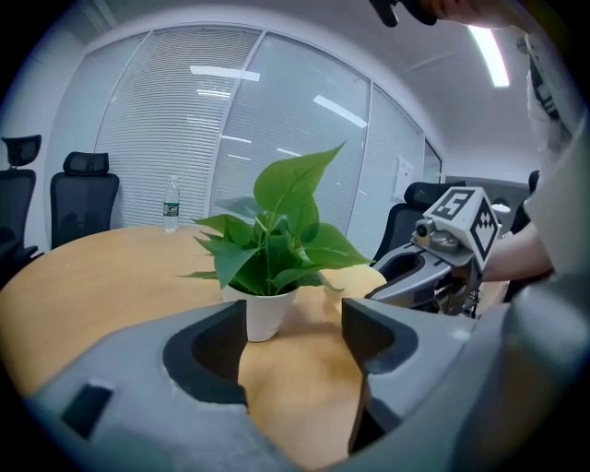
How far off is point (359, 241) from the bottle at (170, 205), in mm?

1406 mm.

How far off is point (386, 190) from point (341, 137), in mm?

727 mm.

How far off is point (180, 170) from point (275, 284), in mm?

1004 mm.

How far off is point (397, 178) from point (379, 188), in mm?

366 mm.

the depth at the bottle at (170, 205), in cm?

45.1 cm.

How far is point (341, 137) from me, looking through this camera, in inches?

38.1 in.

